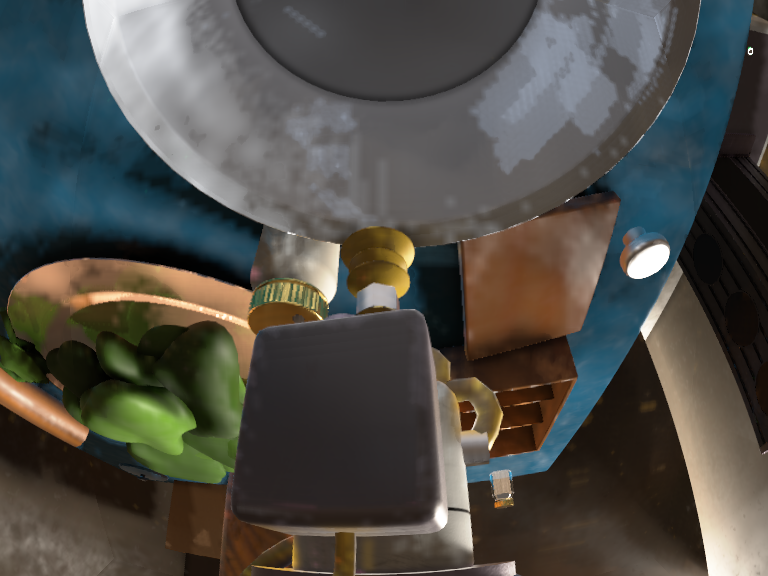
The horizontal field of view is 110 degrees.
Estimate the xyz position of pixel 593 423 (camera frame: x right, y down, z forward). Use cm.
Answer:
(95.5, 61.8, 157.9)

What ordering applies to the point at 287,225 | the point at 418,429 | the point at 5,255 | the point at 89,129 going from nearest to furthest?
the point at 418,429, the point at 287,225, the point at 89,129, the point at 5,255

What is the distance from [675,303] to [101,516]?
2.657 m

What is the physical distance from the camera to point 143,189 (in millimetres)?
254

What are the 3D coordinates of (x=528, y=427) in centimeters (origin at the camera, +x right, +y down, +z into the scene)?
(24.0, 23.1, 60.6)

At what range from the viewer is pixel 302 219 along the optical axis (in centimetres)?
13.7

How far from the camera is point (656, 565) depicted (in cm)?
109.7

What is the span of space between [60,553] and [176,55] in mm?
1628

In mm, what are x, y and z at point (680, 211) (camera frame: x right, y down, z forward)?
(257, -66, 276)

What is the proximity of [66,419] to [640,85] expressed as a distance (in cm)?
91.4

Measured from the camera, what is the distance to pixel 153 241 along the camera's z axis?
29.5cm

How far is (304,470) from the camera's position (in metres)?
0.052

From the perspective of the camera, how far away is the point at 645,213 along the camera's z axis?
0.919 feet

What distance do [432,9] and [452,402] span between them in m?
0.188

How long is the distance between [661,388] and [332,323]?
2.095 m

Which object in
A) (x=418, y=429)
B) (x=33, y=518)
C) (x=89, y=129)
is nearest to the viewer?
(x=418, y=429)

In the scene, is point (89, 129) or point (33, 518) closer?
point (89, 129)

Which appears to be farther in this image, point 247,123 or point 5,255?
point 5,255

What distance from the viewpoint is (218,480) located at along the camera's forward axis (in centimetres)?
54.9

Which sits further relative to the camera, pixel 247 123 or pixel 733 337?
pixel 733 337

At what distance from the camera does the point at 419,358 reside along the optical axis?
0.061 m

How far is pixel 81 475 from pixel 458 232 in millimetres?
1646

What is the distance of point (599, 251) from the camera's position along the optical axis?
0.972 ft
